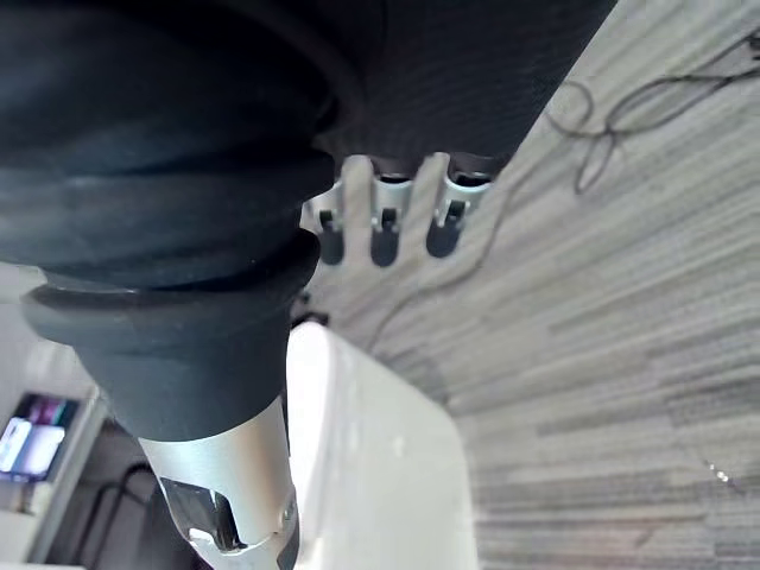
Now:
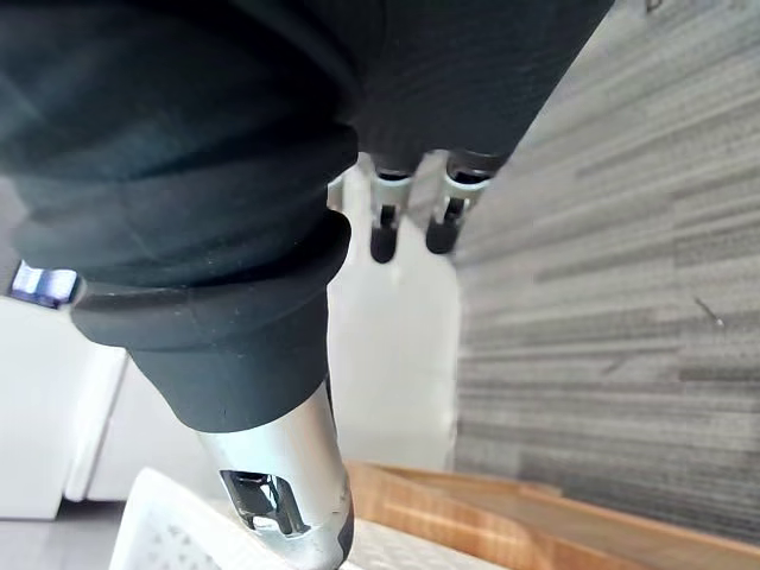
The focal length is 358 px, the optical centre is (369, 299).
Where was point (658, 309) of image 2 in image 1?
[670, 471]
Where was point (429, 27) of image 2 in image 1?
on the gripper
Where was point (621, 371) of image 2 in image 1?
[652, 543]
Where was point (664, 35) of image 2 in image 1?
[598, 209]
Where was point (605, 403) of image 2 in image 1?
out of view
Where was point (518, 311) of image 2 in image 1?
[528, 470]
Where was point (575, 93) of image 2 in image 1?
[532, 254]
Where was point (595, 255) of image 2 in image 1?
[591, 410]
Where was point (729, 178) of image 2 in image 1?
[696, 338]
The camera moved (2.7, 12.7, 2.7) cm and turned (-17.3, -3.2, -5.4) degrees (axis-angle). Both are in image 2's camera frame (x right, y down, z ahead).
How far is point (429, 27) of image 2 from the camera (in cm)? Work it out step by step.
Same point in image 1: it moves with the camera, so can't triangulate
Depth ~ 4.5 cm
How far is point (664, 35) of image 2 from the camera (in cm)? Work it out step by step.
Same point in image 1: (598, 209)
Lens distortion: too large to triangulate
Depth ~ 67.7 cm
